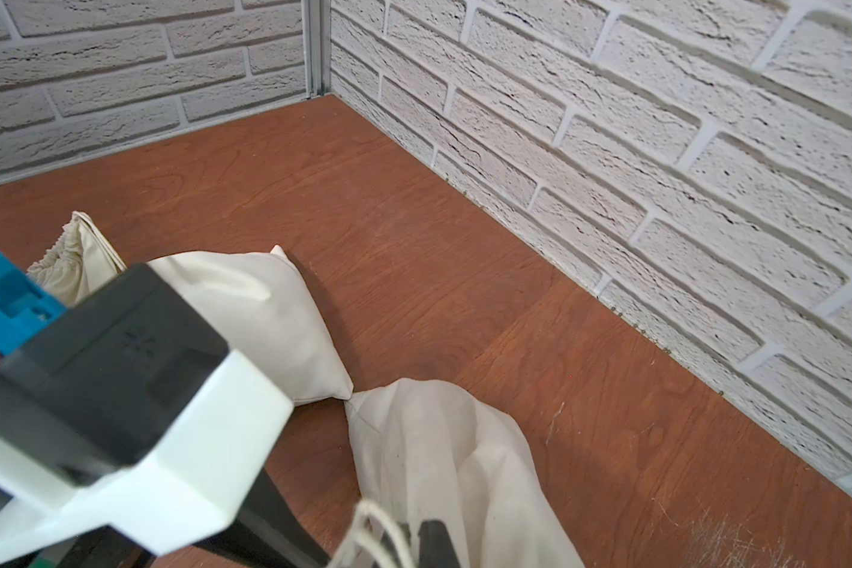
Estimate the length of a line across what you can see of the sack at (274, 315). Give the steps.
True span: about 18.0 cm
Edge pixels: (210, 252), (352, 392)
Span in pixels = sqrt((352 - 210)^2 + (392 - 252)^2) = 199 px
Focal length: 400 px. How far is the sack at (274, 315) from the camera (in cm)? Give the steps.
Depth = focal length * true span / span in pixels = 400 * 18.0 / 199 = 36.2 cm
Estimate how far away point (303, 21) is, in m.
0.69
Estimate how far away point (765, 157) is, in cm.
36.0
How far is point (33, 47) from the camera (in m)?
0.48
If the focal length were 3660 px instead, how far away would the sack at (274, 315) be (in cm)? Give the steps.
Depth = focal length * true span / span in pixels = 3660 * 18.0 / 199 = 331.1 cm
